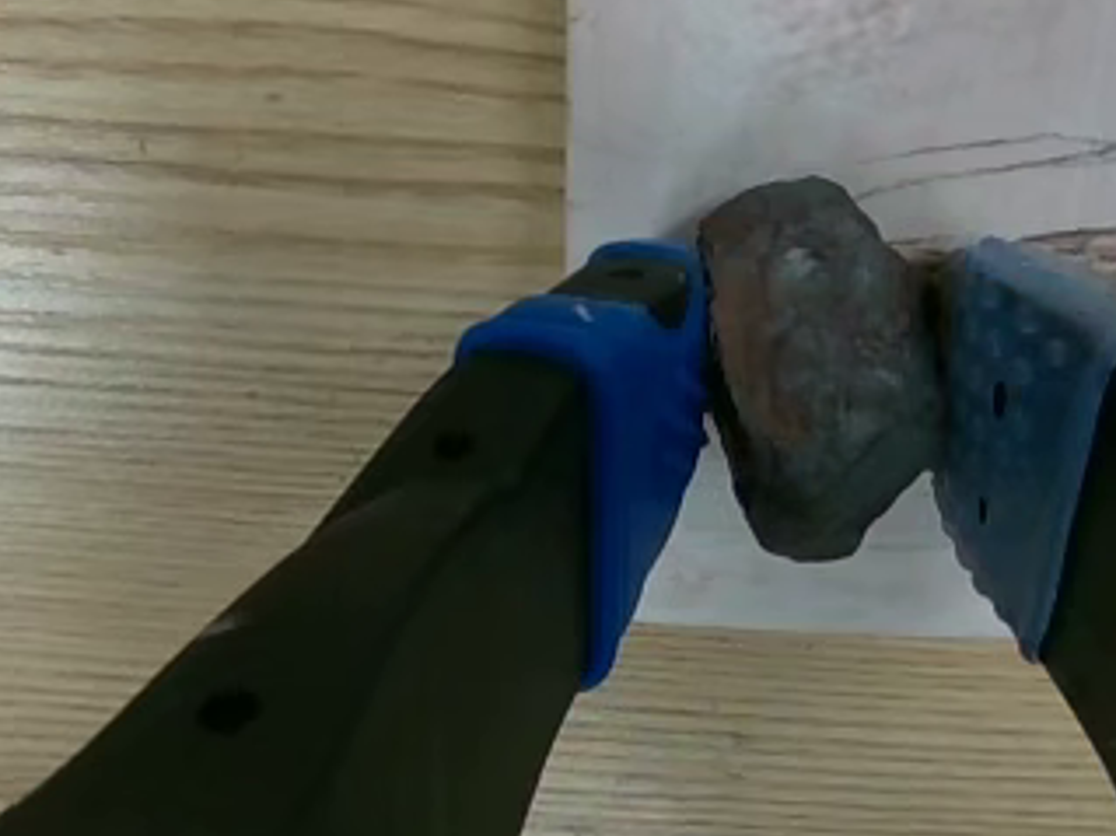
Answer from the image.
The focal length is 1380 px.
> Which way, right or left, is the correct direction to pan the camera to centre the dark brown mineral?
right
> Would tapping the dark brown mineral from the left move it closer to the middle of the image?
no
